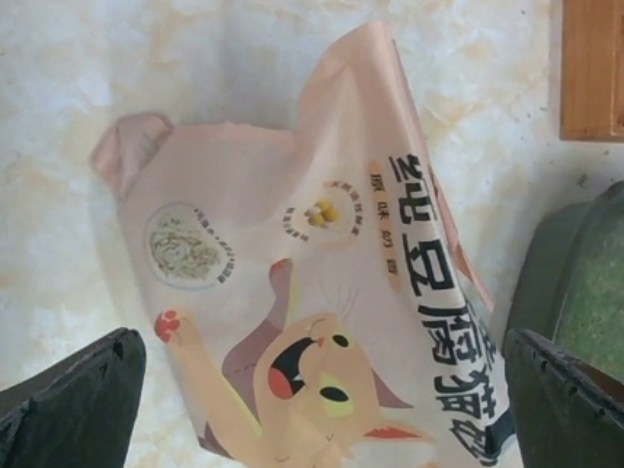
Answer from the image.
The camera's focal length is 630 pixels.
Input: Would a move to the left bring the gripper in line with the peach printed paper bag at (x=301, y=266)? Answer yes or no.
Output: Yes
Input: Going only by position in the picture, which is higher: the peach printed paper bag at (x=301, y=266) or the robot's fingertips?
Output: In the picture, the peach printed paper bag at (x=301, y=266) appears higher than the robot's fingertips.
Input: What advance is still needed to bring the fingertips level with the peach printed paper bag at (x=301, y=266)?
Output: 0.109 m in the pointing direction.
